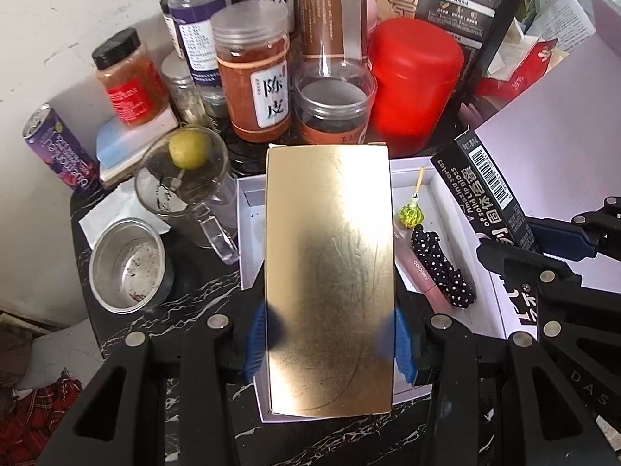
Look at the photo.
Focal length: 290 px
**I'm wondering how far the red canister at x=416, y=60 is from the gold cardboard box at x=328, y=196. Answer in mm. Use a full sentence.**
Going straight from the gold cardboard box at x=328, y=196 to the red canister at x=416, y=60 covers 202 mm.

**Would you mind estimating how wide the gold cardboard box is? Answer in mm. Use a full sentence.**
The physical width of the gold cardboard box comes out to 43 mm.

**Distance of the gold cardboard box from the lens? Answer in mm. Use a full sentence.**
The estimated depth of the gold cardboard box from the camera is 95 mm.

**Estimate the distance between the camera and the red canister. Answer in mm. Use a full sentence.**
The red canister sits 233 mm from the camera.

